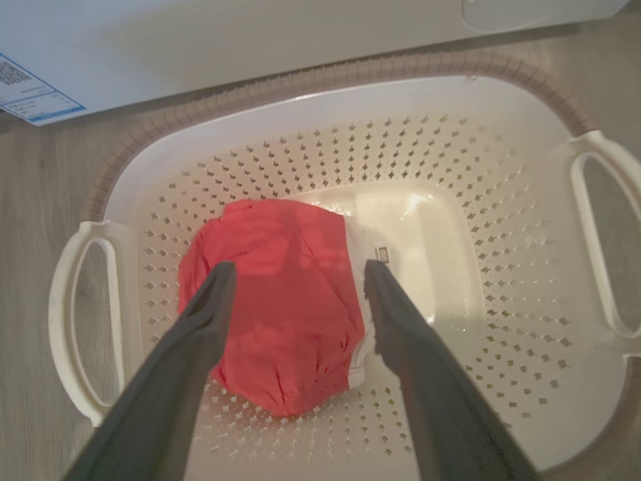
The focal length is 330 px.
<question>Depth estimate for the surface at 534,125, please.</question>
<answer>Close to 182 millimetres.</answer>
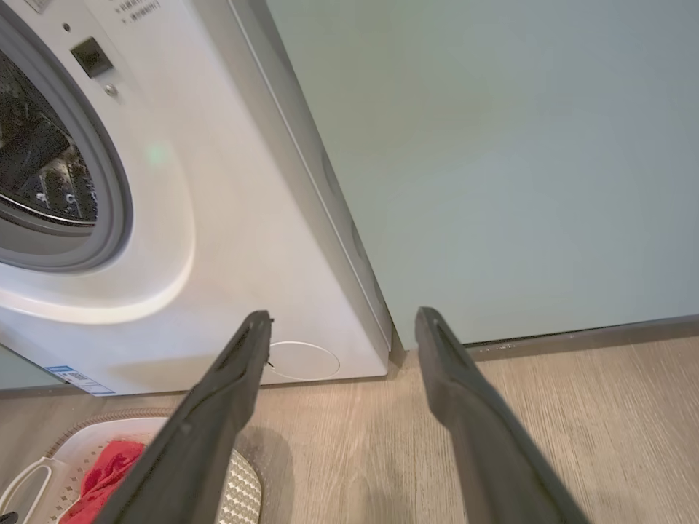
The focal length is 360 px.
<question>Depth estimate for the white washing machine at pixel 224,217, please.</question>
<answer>Close to 313 millimetres.</answer>
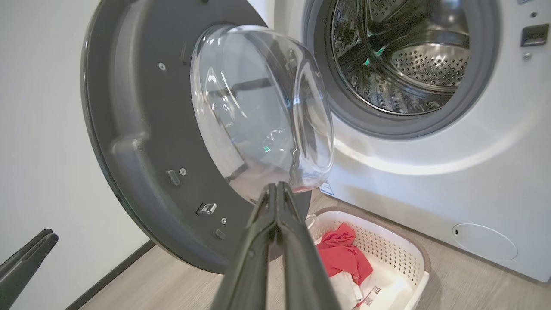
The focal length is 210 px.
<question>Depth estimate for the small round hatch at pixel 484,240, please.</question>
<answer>Close to 407 millimetres.</answer>
